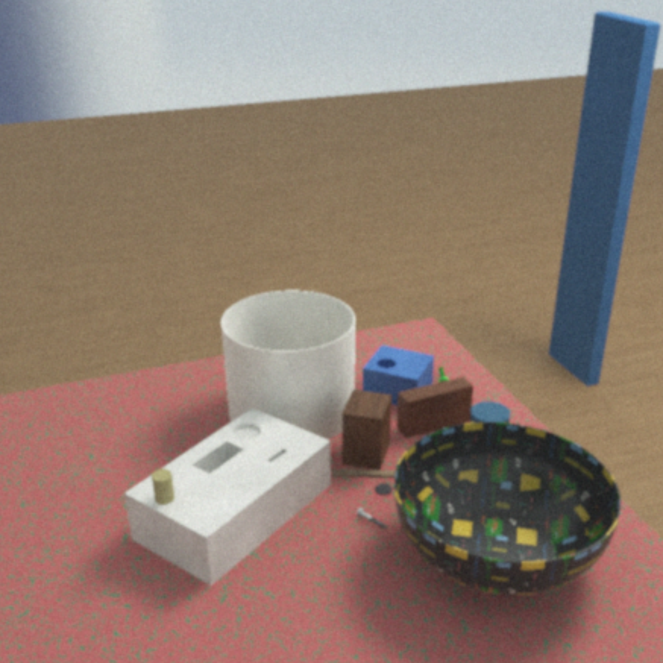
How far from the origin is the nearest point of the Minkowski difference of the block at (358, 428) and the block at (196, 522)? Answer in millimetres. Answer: 37 mm.
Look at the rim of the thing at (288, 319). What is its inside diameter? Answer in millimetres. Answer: 151 mm.
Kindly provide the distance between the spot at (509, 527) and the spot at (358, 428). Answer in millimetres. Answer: 190 mm.
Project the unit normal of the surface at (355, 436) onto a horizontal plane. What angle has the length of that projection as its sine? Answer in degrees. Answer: 90 degrees.
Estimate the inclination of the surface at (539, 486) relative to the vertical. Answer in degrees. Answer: 43 degrees.
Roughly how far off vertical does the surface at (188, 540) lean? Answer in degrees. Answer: 0 degrees.
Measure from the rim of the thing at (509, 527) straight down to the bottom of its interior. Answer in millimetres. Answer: 78 mm.
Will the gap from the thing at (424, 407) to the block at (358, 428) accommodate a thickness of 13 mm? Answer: Yep.
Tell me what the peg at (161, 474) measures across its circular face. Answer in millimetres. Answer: 19 mm.
